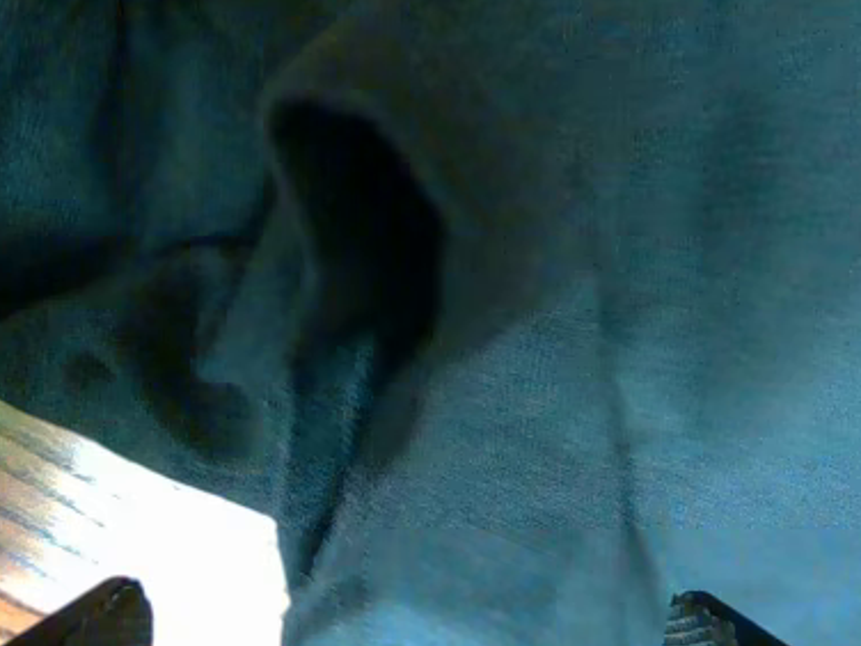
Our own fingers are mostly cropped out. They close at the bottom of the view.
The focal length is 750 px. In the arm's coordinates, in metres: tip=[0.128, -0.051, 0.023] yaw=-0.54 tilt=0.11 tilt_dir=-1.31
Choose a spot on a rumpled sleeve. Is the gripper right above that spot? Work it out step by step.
Rumpled sleeve: at (456, 514)
Going straight down, the gripper lands at: (393, 466)
Offset right in the picture: about 0.011 m
Offset up in the picture: about -0.012 m
Picture right, in the arm's axes = (cos(yaw), sin(yaw)) = (cos(-0.54), sin(-0.54)) = (0.858, -0.514)
Picture up, in the arm's axes = (-sin(yaw), cos(yaw)) = (0.514, 0.858)
Move = offset right * picture right + offset up * picture up = 0.011 * (0.858, -0.514) + (-0.012) * (0.514, 0.858) = (0.003, -0.016) m
Target = tip + move = (0.128, -0.051) + (0.003, -0.016) = (0.131, -0.067) m
Distance to move = sqrt(0.003^2 + (-0.016)^2) = 0.016 m
Lined up (within 0.02 m)? 0.016 < 0.02, so yes
